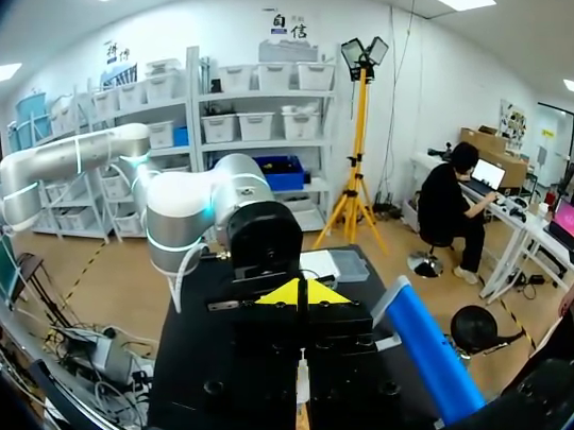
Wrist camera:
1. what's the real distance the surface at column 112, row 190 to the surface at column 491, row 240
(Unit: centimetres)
435.9 centimetres.
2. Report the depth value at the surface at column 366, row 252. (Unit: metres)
2.034 metres.
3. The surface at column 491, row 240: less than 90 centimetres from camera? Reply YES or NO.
NO.
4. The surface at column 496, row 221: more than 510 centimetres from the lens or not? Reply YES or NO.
NO.
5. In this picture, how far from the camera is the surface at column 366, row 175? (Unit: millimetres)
2546 millimetres.
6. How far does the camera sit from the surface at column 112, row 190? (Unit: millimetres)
1759 millimetres.
